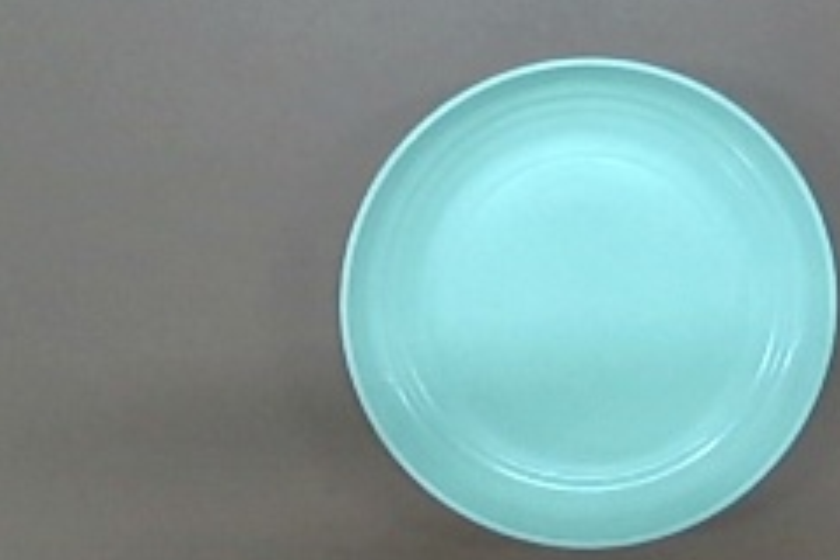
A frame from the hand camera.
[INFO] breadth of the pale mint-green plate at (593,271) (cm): 19.6
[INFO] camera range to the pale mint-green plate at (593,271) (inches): 21.9
